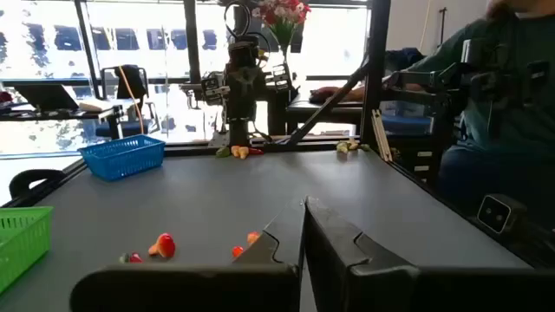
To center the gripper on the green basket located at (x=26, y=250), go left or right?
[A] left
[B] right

A

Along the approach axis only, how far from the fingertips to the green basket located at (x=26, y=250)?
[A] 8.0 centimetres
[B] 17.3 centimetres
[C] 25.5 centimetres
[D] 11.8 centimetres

B

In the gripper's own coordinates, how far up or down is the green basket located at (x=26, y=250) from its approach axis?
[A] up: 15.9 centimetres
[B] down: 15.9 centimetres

B

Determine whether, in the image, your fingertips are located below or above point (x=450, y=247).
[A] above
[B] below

A

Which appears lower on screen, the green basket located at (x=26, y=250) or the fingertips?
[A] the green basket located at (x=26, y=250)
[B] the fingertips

A

